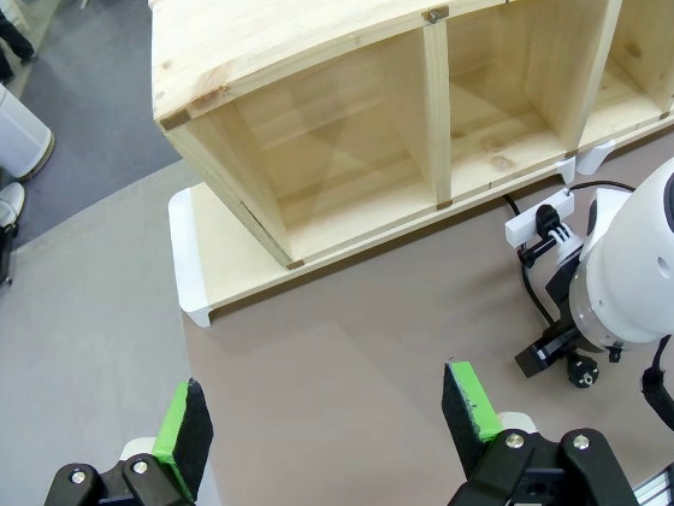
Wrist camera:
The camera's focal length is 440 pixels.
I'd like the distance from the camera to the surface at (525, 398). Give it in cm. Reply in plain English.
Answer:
Depth: 45.2 cm.
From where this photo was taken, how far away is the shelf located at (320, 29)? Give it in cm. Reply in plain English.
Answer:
27.1 cm from the camera.
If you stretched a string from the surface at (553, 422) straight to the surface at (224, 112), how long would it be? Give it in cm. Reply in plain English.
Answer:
Around 49.4 cm, point to point.
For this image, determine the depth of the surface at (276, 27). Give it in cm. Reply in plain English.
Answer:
The depth is 28.2 cm.
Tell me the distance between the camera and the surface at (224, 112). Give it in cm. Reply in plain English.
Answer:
I'd estimate 41.9 cm.
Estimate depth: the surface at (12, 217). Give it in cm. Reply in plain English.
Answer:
Depth: 212.5 cm.
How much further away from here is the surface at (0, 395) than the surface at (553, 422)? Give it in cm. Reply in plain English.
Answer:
Close to 125.8 cm.
